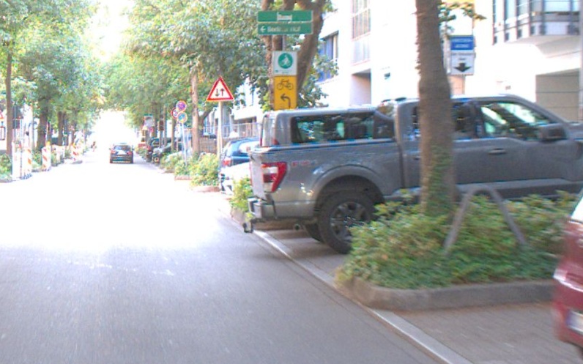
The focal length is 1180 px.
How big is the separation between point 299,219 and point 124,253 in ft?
8.22

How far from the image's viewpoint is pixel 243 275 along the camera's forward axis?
45.1ft

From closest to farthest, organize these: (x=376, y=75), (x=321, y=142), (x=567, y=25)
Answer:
(x=321, y=142), (x=567, y=25), (x=376, y=75)

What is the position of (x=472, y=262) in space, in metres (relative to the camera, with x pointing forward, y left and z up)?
(11.58, -1.69, -0.72)

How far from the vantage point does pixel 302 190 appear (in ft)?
53.1

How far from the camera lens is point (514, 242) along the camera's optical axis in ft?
38.4

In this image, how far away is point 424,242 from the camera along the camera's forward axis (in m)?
11.7

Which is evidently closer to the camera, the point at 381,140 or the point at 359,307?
the point at 359,307

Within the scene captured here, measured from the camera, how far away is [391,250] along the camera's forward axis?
1170 cm

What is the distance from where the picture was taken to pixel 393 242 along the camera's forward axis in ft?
38.4

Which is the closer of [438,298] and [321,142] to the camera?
[438,298]

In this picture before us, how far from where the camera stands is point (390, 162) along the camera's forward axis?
1633 cm

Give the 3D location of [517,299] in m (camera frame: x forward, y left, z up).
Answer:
(11.14, -2.02, -1.01)

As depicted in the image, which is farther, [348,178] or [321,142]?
[321,142]

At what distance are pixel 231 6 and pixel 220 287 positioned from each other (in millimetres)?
25139

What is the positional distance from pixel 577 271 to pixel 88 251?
925 centimetres

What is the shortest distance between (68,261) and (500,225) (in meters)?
5.71

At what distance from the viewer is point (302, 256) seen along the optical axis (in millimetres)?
16176

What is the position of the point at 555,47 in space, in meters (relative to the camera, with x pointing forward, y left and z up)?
(25.25, -5.40, 2.66)

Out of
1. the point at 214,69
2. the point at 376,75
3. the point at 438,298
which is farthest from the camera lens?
the point at 376,75

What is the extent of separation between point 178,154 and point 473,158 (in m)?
43.7

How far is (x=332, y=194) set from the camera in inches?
657

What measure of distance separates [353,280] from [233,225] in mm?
9505
